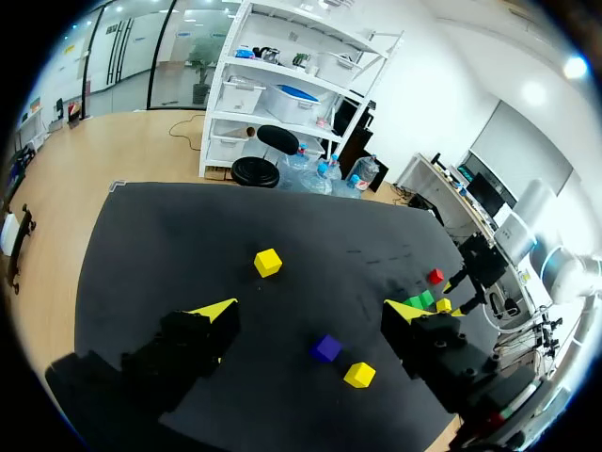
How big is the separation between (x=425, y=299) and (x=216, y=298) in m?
0.373

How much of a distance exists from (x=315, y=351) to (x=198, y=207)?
1.049ft

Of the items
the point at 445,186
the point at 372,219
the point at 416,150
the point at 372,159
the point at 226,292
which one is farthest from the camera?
the point at 445,186

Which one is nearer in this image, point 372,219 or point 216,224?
point 216,224

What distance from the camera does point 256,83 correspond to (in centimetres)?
104.6

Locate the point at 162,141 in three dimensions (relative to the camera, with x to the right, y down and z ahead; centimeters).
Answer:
(-156.0, -93.6, 150.6)

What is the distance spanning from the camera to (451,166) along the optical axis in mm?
2407

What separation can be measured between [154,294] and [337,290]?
300mm

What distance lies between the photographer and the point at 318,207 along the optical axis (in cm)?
48.0

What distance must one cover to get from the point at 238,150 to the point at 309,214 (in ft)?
3.987

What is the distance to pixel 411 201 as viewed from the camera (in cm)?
251.8

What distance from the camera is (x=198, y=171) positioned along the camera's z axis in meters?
1.451

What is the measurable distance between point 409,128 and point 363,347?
8.327 feet

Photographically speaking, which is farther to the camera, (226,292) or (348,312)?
(348,312)

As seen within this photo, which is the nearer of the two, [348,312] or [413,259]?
[348,312]

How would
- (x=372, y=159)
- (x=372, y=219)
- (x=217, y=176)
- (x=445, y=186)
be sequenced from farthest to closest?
1. (x=445, y=186)
2. (x=372, y=159)
3. (x=217, y=176)
4. (x=372, y=219)

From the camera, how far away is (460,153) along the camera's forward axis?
2317mm

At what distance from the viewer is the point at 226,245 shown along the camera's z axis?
31.2 cm

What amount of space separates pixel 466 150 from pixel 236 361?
362.0cm

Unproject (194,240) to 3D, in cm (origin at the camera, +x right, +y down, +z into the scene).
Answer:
(-19.2, 1.7, 28.9)

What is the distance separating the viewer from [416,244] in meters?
0.570

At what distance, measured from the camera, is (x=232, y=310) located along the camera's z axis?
9.3cm

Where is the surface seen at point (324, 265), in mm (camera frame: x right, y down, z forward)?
(29, 66, 371)
